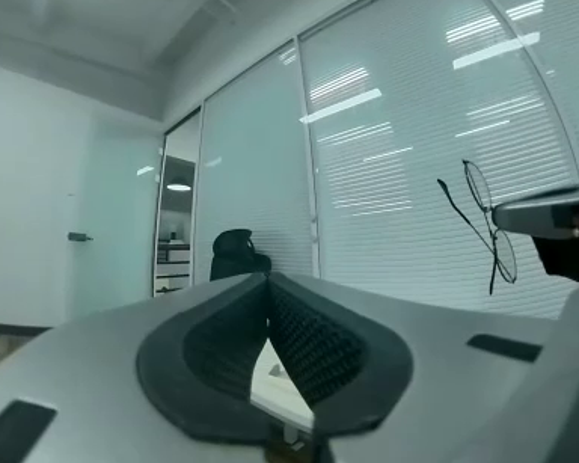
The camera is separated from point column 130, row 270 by 219cm.
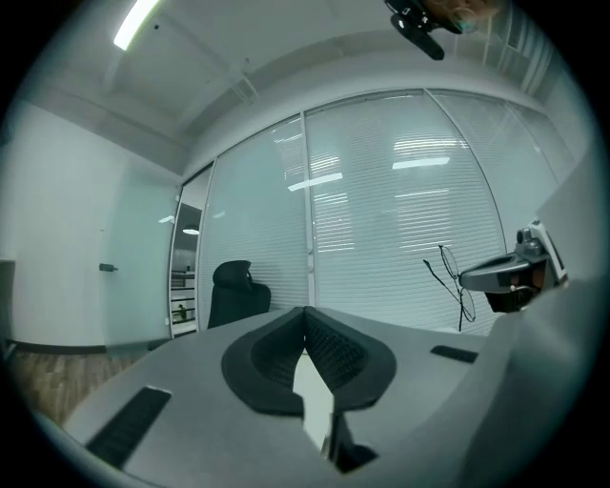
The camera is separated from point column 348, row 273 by 69cm.
